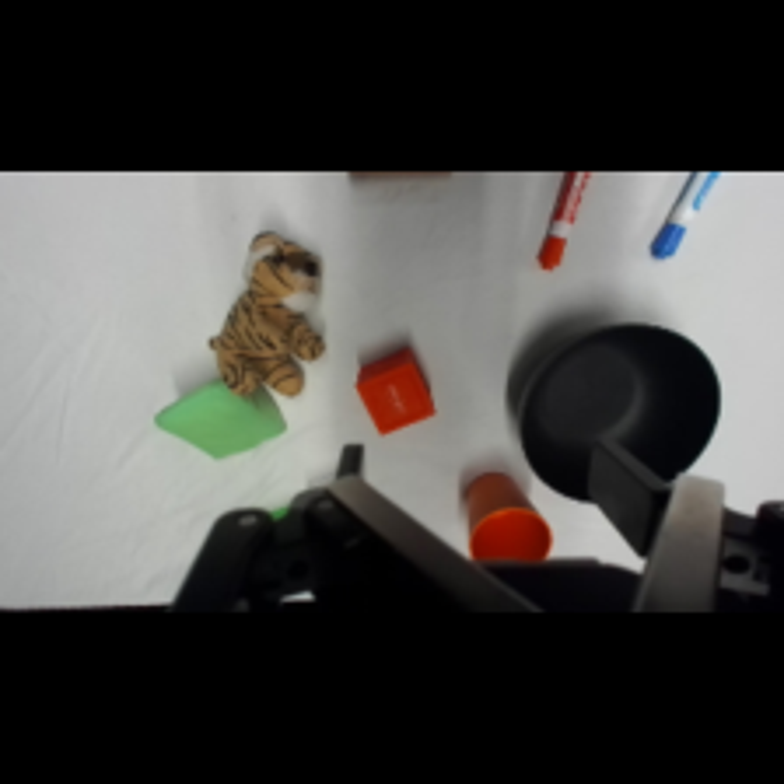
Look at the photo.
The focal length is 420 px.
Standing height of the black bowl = 5.9 centimetres.
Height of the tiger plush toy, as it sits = 7.8 centimetres.
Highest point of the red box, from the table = 5.1 centimetres.
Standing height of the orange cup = 8.2 centimetres.
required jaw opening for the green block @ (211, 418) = 8.8 centimetres.
